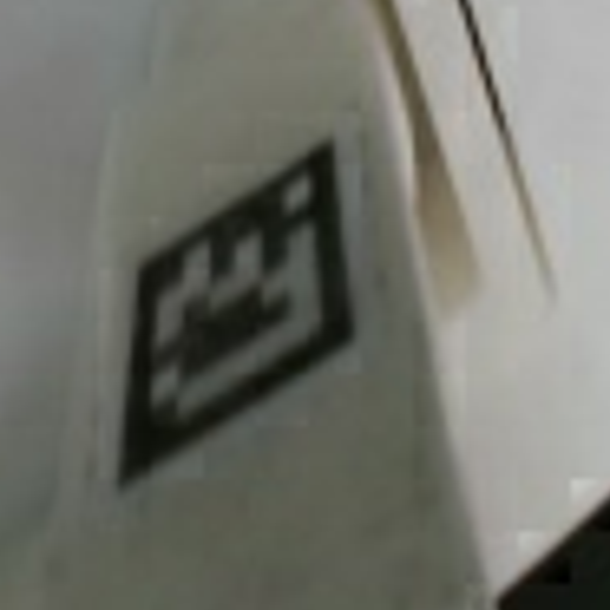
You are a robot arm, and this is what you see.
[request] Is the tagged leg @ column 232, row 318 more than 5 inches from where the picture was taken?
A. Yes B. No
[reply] B. No
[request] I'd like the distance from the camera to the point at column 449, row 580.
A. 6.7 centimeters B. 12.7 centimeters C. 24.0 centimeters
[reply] A. 6.7 centimeters
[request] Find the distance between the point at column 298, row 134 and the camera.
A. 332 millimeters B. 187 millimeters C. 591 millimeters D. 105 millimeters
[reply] D. 105 millimeters
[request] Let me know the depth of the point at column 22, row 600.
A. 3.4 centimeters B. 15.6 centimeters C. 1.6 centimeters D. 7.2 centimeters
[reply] B. 15.6 centimeters
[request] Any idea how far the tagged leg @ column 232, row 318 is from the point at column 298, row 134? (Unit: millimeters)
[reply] 17 millimeters
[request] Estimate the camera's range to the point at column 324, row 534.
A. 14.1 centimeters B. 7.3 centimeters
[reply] B. 7.3 centimeters
